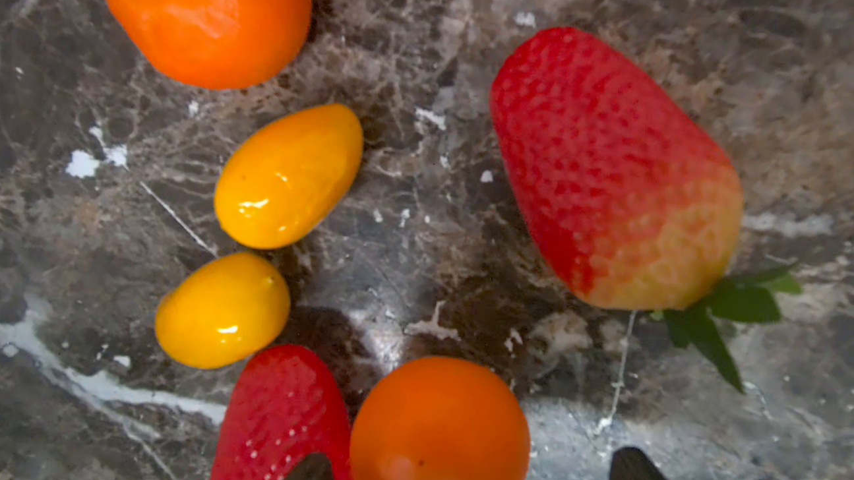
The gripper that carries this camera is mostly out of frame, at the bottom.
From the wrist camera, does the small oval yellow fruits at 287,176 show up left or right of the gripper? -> For the small oval yellow fruits at 287,176, it's left.
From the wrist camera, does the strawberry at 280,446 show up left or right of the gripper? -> For the strawberry at 280,446, it's left.
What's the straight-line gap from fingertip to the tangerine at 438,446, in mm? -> About 8 millimetres straight-line.
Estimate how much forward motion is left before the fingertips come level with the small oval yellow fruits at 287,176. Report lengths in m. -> Estimated 0.031 metres.
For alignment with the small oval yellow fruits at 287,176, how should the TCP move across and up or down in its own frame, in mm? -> In gripper coordinates, pointing the fingers straight at the small oval yellow fruits at 287,176 calls for a shift of 40 millimetres to the left and 51 millimetres up.
